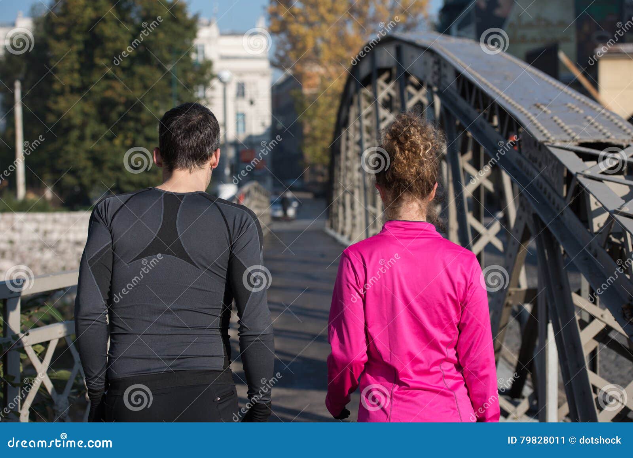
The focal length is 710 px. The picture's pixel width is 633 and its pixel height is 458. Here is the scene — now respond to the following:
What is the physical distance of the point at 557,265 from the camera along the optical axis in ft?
14.3

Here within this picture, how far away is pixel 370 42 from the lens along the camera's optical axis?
37.2 ft

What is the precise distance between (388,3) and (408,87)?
33625 mm

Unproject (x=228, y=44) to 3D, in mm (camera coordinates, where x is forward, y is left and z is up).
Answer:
(55375, 6866, 14461)

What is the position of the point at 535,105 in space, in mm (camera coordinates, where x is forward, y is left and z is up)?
(4953, -1537, 869)

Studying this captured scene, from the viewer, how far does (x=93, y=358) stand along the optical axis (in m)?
2.35

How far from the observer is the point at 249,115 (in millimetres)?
56344

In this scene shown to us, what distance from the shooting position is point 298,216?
42.0m

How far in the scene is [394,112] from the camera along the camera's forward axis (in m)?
13.7

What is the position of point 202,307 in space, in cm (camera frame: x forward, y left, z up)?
(233, 37, -26)

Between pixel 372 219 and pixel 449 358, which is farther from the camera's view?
pixel 372 219

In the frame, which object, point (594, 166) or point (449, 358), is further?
point (594, 166)

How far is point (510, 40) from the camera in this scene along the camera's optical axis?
31938 millimetres

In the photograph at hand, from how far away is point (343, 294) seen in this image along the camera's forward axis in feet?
7.11

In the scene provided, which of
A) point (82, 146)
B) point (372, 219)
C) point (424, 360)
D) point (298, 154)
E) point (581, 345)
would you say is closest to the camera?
point (424, 360)

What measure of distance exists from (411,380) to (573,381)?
7.12 feet

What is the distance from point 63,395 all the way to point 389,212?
2.81 meters

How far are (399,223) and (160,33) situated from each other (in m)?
33.5

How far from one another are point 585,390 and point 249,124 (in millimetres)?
51457

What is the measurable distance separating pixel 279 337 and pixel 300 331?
0.37 m

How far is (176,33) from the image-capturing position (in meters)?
34.8

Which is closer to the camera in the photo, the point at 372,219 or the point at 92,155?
the point at 372,219

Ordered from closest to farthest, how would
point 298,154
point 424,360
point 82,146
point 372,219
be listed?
1. point 424,360
2. point 372,219
3. point 82,146
4. point 298,154
